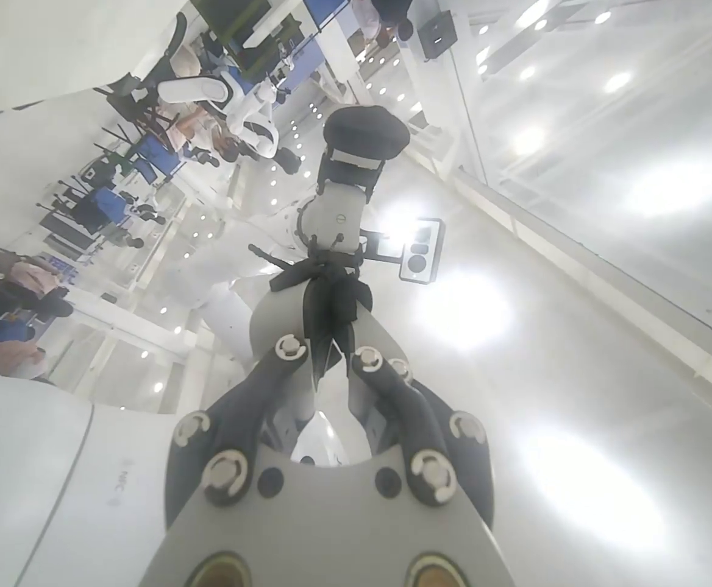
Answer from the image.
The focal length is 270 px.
Please determine whether pixel (309,475) is closer to the camera than pixel (183,219). Answer yes or no.
Yes
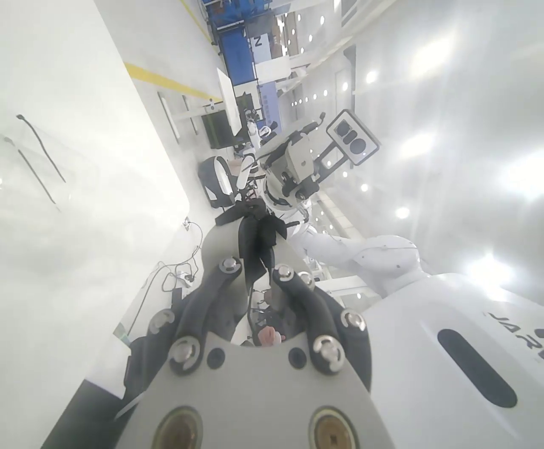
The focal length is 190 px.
Please determine whether pixel (469,124) is closer to the camera than pixel (131,404). Answer yes or no.
No
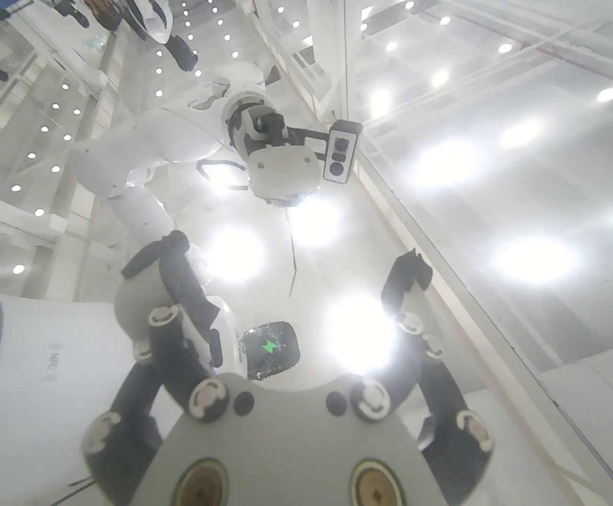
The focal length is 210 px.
Please determine whether pixel (266,299) is closer to the camera than pixel (311,106). Answer yes or no.
Yes
